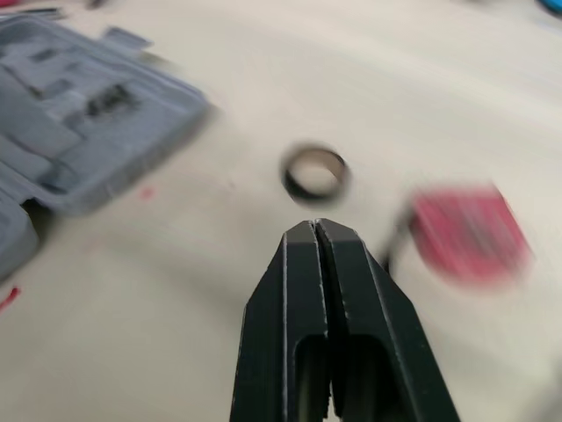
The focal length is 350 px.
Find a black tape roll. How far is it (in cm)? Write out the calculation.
Pixel: (320, 156)
Opposite edges: (282, 174), (348, 174)
Span in pixels = 348 − 282 = 66 px
Physical span ≈ 4.4 cm
Depth = focal length × physical span / span in pixels = 350 × 4.4 / 66 = 23.3 cm
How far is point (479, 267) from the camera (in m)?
0.189
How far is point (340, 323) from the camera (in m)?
0.060
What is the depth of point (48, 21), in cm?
30.0
